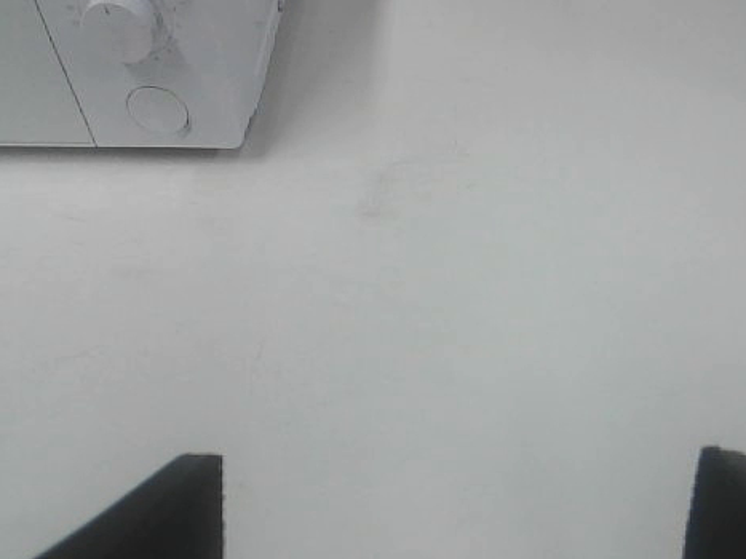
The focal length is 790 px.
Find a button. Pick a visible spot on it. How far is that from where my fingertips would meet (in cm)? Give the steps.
Where the fingertips would meet: pixel (458, 506), depth ≈ 12.0 cm
Button: pixel (157, 109), depth ≈ 48.6 cm
Forward = object depth − fingertip depth = 48.6 − 12.0 = 36.6 cm
Right of the fingertips ≈ -18.2 cm
Down from the fingertips ≈ -14.7 cm
Distance = √(forward² + right² + down²) = √(36.6² + (-18.2)² + (-14.7)²) = 43.4 cm
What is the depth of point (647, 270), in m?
0.467
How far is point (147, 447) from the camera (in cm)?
38.8
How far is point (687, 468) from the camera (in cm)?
38.3
